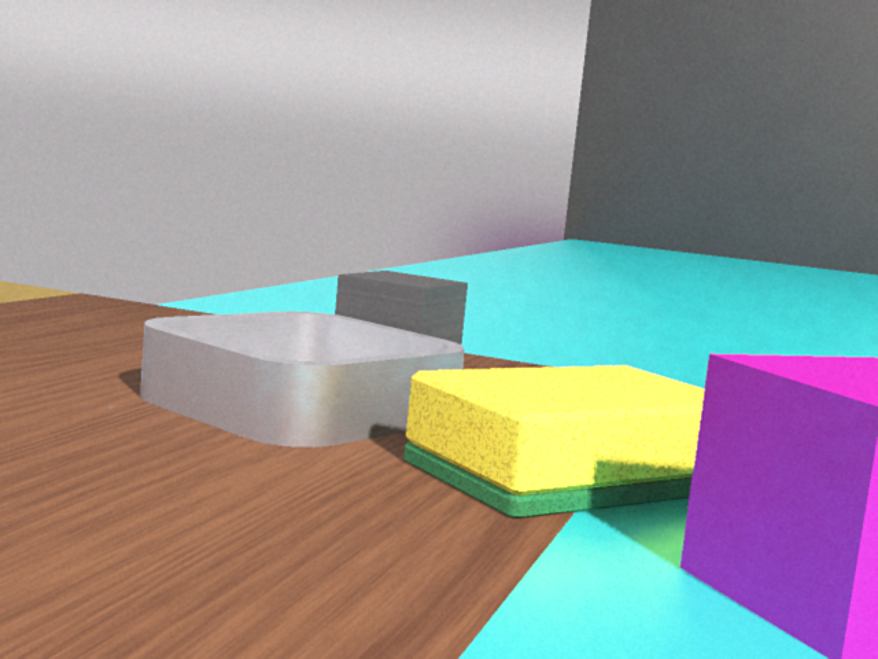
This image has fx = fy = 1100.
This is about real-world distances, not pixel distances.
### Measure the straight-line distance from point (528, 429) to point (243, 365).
Approximately 0.10 metres.

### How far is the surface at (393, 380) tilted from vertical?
Approximately 0 degrees.

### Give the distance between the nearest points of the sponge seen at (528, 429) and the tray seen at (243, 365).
Approximately 0.02 metres.

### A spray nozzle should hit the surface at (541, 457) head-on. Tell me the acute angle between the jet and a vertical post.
Approximately 90 degrees.

